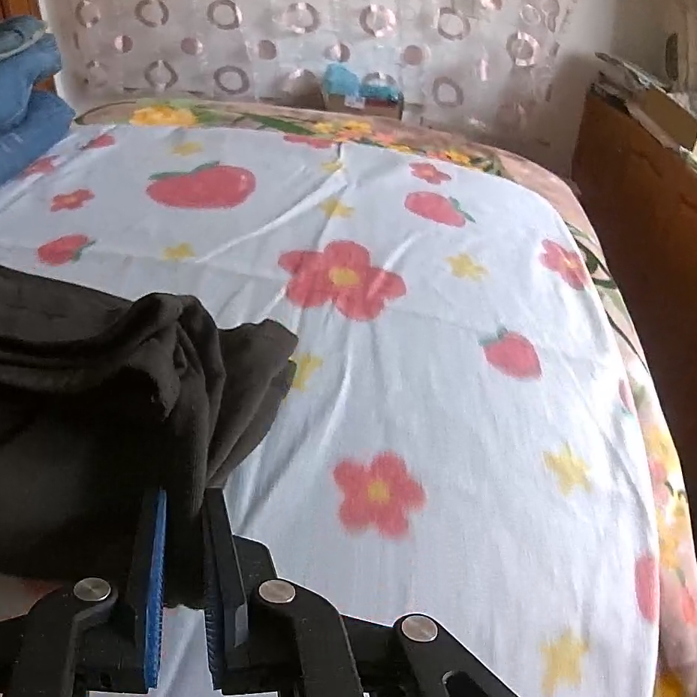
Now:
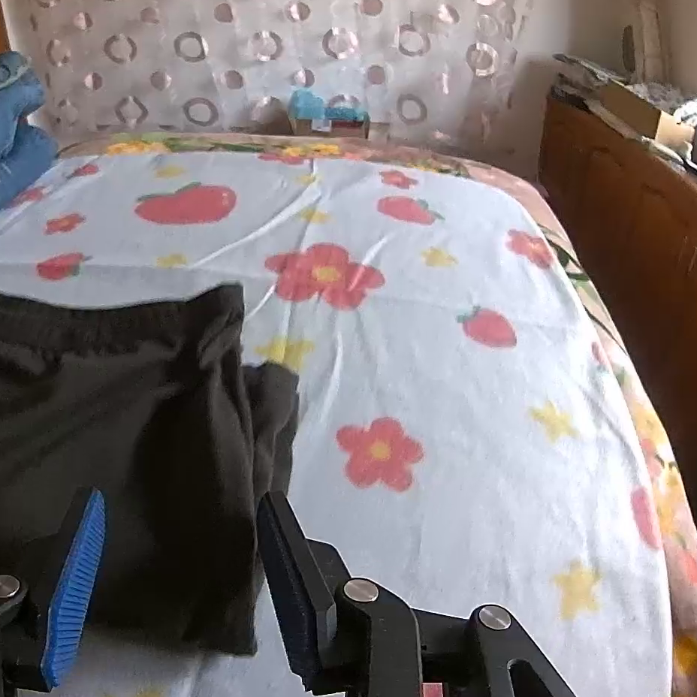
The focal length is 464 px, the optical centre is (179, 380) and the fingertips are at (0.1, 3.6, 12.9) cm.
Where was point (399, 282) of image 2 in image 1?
[421, 293]
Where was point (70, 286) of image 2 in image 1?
[70, 273]
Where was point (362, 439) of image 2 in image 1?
[361, 477]
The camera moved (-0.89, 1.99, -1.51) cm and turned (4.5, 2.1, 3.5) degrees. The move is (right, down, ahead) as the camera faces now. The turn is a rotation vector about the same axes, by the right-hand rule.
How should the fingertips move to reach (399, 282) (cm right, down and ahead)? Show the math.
In image 1: (421, 293)
Lens distortion: large, but it mostly cancels out here
Without the rotation = (421, 293) rotated by (-4.5, -2.1, -3.5) degrees = (392, 318)
Parallax in y = 318 - 282 = 36 px
Pixels from centre = 318 - 380 = -62 px
Depth = (focal length * move down - pixels from centre * move ahead) / parallax = (464 * 1.99 - (-62) * (-1.51)) / 36 = (923.36 - 93.62) / 36 = 829.74 / 36 = 23.0 cm
Right of the camera ≈ 12.1 cm
Down from the camera ≈ -5.4 cm
From the fingertips = (right, down, depth) - fingertips = (12.1, -5.4, 23.0) - (0.1, 3.6, 12.9) = (12.0, -9.0, 10.1) cm
Between the fingers? no
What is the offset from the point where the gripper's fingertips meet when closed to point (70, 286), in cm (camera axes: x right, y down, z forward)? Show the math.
In image 1: (70, 273)
Lens distortion: small
Without the rotation = (70, 273) rotated by (-4.5, -2.1, -3.5) degrees = (48, 317)
Parallax in y = 317 - 286 = 31 px
Pixels from centre = 317 - 380 = -63 px
Depth = (focal length * move down - pixels from centre * move ahead) / parallax = (464 * 1.99 - (-63) * (-1.51)) / 31 = (923.36 - 95.13) / 31 = 828.23 / 31 = 26.7 cm
Right of the camera ≈ -6.5 cm
Down from the camera ≈ -5.6 cm
From the fingertips = (right, down, depth) - fingertips = (-6.5, -5.6, 26.7) - (0.1, 3.6, 12.9) = (-6.6, -9.2, 13.8) cm
Between the fingers? no
